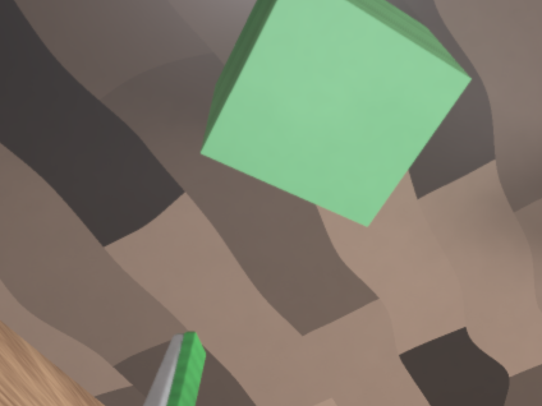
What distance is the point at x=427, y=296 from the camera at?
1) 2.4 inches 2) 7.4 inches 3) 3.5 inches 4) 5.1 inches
2)
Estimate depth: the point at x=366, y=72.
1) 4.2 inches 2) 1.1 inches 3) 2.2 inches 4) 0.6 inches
1)
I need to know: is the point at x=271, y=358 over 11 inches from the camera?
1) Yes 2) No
2)
